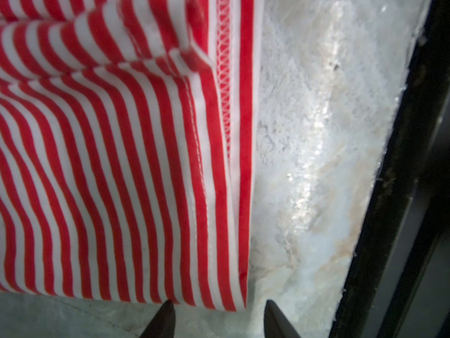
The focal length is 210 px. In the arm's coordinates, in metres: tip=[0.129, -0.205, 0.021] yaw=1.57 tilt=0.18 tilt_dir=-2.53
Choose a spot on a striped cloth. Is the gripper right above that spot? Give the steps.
Striped cloth: at (92, 102)
Where the gripper would land: (219, 297)
Gap right in the image ≈ -0.049 m
Gap up in the image ≈ 0.083 m
Image right, in the arm's axes = (cos(yaw), sin(yaw)) = (cos(1.57), sin(1.57)) = (0.001, 1.000)
Image up, in the arm's axes = (-sin(yaw), cos(yaw)) = (-1.000, 0.001)
Move = gap right · image right + gap up · image up = -0.049 · (0.001, 1.000) + 0.083 · (-1.000, 0.001) = (-0.083, -0.049) m
Target = tip + move = (0.129, -0.205) + (-0.083, -0.049) = (0.046, -0.254) m
Length of the move = √((-0.083)² + (-0.049)²) = 0.096 m
Lined up (within 0.02 m)? 0.096 ≥ 0.02, so no
